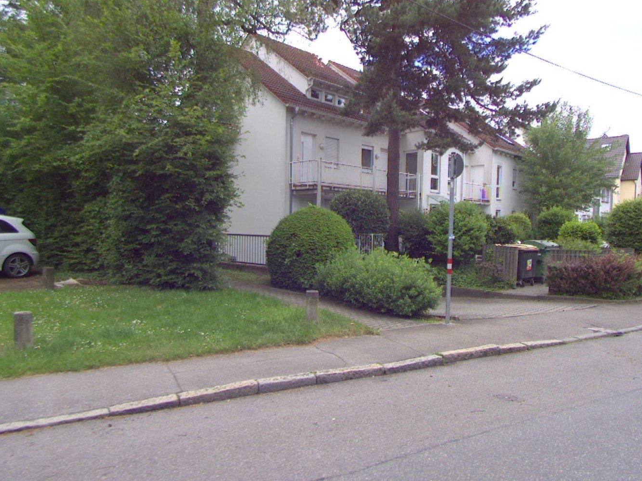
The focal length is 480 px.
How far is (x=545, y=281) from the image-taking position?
45.6 ft

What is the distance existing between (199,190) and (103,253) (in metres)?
3.32

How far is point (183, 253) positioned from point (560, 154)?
27.1 m

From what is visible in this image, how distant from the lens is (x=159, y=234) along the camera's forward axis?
387 inches

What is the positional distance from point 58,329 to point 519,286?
12932 millimetres

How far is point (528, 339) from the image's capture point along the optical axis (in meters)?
7.90

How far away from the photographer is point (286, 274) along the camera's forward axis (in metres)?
11.0

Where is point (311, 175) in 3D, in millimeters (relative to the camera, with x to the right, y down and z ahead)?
(-424, -2823, 21748)

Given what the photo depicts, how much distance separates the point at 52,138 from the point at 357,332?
30.2 feet

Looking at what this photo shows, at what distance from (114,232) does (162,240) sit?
5.87ft

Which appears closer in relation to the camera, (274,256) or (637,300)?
(274,256)

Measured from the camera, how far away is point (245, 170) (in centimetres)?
2203

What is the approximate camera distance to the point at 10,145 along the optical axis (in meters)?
13.2

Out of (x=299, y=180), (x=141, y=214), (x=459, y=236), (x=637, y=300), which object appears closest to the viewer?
(x=141, y=214)

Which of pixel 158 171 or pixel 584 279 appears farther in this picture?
pixel 584 279

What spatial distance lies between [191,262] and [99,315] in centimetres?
244

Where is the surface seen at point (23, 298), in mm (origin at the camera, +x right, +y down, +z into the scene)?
(-5161, 971, 8127)

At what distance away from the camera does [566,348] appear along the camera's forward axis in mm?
7497

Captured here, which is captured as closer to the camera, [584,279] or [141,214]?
[141,214]

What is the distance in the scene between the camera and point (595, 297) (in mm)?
12948

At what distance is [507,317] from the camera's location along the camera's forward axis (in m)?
9.47

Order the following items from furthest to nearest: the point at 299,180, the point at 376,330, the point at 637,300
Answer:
1. the point at 299,180
2. the point at 637,300
3. the point at 376,330

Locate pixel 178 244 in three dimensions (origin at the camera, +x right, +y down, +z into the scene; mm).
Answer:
(-2864, 76, 9519)
